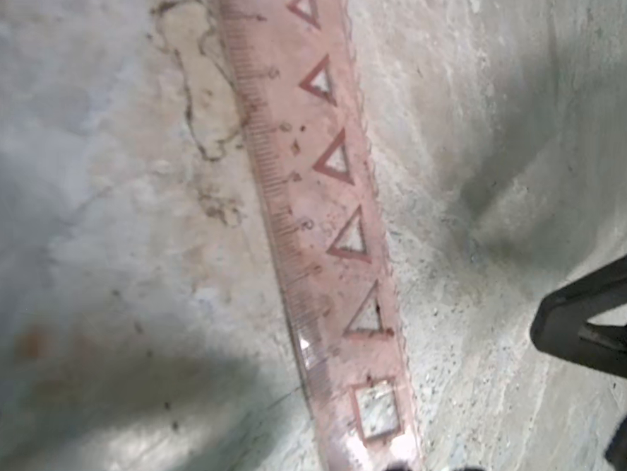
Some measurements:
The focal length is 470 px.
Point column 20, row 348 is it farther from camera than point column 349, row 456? No.
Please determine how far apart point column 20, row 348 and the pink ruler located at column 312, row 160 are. 58 mm.
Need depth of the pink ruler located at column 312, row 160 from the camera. 110 mm.
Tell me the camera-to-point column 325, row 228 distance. 113 mm.
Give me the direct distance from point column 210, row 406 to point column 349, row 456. 43 mm.
